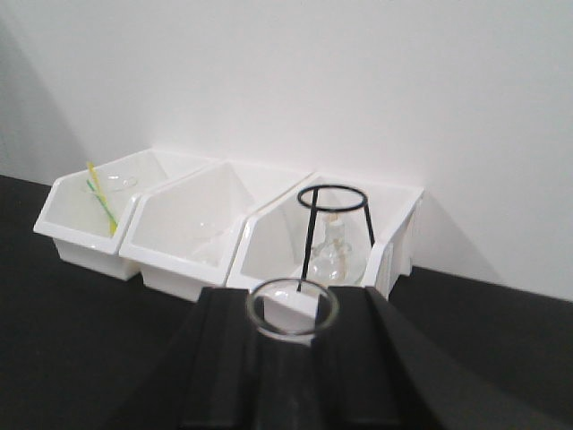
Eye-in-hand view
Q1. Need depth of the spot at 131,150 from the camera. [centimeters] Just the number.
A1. 81.7

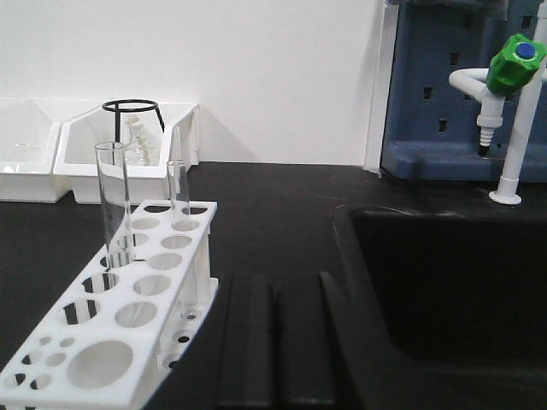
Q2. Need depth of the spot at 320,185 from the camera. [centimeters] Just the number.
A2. 70.8

